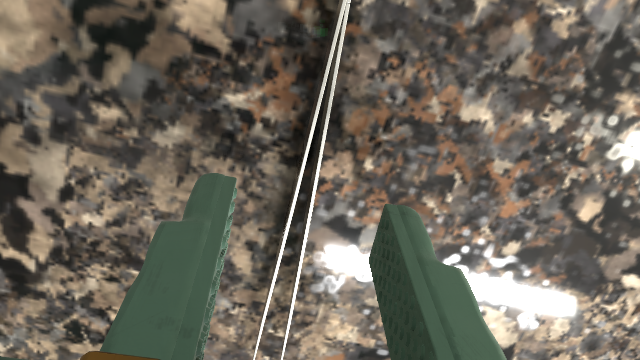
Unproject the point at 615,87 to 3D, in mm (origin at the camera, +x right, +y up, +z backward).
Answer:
(94, 29, -168)

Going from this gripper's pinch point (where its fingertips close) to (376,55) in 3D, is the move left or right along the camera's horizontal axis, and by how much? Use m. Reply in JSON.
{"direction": "right", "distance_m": 0.021}

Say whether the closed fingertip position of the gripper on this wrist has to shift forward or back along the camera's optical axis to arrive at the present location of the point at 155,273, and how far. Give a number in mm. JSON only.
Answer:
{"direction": "back", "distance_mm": 53}

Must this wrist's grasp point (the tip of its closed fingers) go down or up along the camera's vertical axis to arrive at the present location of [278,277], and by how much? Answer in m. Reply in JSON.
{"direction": "down", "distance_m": 0.024}

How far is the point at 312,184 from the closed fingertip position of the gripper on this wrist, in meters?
0.021

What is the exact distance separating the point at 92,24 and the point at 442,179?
119mm

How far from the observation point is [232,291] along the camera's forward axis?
195mm

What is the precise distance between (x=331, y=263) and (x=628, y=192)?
0.350 feet

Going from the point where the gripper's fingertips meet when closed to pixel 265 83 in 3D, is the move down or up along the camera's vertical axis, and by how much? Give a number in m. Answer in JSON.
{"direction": "up", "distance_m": 0.041}

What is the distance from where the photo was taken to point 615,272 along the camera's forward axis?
199mm

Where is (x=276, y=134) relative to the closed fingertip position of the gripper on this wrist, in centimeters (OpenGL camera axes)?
(-1.0, 2.6, -1.8)

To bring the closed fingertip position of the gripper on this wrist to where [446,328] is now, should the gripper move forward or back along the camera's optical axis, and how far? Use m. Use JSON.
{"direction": "back", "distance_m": 0.050}

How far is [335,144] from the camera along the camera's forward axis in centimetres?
17.2

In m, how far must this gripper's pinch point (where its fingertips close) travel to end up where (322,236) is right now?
0.036

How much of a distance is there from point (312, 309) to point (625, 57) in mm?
136

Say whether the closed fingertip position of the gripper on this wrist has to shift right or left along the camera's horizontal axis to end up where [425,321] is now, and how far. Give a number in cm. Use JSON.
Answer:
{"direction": "right", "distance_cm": 2.5}

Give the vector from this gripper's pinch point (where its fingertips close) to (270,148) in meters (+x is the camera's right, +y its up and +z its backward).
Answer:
(-0.012, 0.022, -0.020)

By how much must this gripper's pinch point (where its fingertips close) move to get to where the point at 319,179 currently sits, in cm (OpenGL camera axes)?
(0.4, 1.2, -2.5)

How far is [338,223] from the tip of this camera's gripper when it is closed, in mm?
35

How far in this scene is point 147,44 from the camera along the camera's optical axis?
15.6cm
